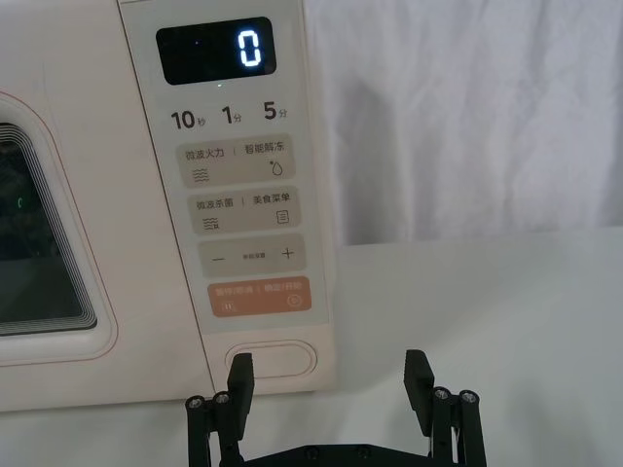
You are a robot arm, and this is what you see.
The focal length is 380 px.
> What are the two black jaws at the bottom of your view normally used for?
Gripping objects
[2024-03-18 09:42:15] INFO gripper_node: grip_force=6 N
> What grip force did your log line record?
6 N
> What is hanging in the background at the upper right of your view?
A white curtain or cloth hangs there.
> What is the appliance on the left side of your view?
A microwave oven
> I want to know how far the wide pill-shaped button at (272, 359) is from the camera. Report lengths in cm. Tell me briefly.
Roughly 23.9 centimetres.
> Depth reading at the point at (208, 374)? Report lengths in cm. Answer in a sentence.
It's about 24.4 centimetres away.
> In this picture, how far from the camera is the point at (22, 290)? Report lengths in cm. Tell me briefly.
22.9 centimetres or so.
